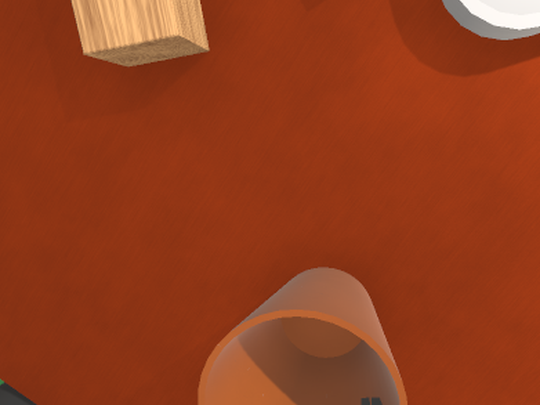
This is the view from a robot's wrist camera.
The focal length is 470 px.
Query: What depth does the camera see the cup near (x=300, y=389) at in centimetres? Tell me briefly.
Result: I'd estimate 26.7 cm.
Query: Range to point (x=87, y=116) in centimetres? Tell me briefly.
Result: Approximately 31.2 cm.
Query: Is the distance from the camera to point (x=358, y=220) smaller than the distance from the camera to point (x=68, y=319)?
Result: Yes
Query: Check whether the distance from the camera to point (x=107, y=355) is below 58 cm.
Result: Yes
